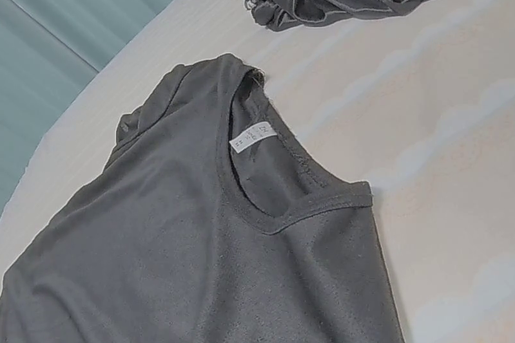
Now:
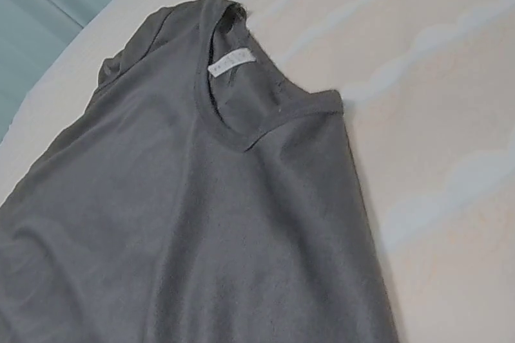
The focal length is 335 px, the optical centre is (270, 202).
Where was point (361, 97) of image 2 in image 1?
[387, 184]
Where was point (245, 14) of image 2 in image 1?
[263, 79]
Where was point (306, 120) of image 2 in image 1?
[336, 214]
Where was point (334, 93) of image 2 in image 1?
[364, 185]
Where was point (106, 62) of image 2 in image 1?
[124, 119]
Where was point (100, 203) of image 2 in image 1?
[124, 272]
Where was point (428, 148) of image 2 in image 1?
[458, 247]
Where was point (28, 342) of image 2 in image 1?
out of view
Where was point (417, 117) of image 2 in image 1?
[446, 211]
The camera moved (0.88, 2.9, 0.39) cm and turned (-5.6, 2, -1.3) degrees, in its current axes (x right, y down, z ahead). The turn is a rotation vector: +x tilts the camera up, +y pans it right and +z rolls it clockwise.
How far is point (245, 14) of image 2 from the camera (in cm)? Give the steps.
Same point in image 1: (263, 79)
Lens distortion: too large to triangulate
Depth by eye ≈ 28.0 cm
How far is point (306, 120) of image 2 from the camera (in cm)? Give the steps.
Same point in image 1: (336, 214)
Lens distortion: small
Corrected for the turn = (336, 214) rotated by (5.6, -2, 1.3) degrees = (324, 183)
Parallax in y = 183 − 120 = 63 px
Pixels from centre = 183 − 202 = -19 px
Depth = (focal length × move down − pixels from centre × move ahead) / parallax = (335 × 2.9 − (-19) × 0.39) / 63 = (971.5 − (-7.41)) / 63 = 978.91 / 63 = 15.5 cm
